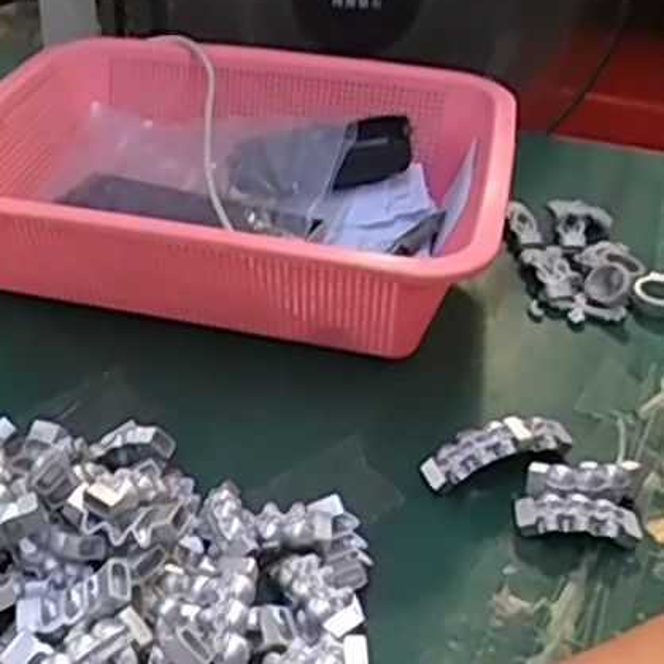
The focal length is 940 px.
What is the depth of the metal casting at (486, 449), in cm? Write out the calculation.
Opposite edges: (420, 474), (564, 427)
True size ≈ 6.8 cm
Size in pixels = √((564 − 420)² + (474 − 427)²) = 151 px
Depth = focal length × true size / size in pixels = 940 × 6.8 / 151 = 42.3 cm
